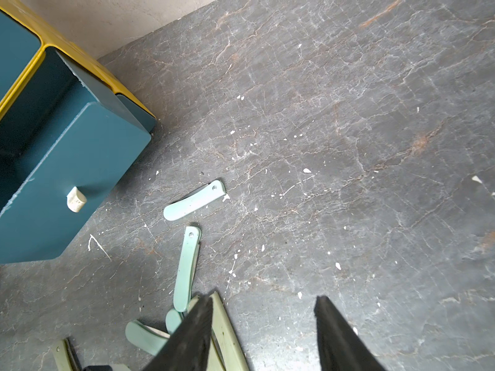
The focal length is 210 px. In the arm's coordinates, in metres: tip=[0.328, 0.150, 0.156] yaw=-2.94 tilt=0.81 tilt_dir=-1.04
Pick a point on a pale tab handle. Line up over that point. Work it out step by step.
Pale tab handle: at (76, 198)
Going straight down, the gripper lands at: (309, 275)
Gap right in the image ~ -0.207 m
Gap up in the image ~ 0.067 m
Image right, in the arm's axes = (cos(yaw), sin(yaw)) = (cos(-2.94), sin(-2.94)) = (-0.980, -0.200)
Image up, in the arm's axes = (-sin(yaw), cos(yaw)) = (0.200, -0.980)
Move = gap right * image right + gap up * image up = -0.207 * (-0.980, -0.200) + 0.067 * (0.200, -0.980) = (0.216, -0.024) m
Goal = tip + move = (0.328, 0.150) + (0.216, -0.024) = (0.544, 0.126) m
Distance to move = sqrt(0.216**2 + (-0.024)**2) = 0.217 m
Lined up before moving (within 0.02 m)? 0.217 >= 0.02, so no
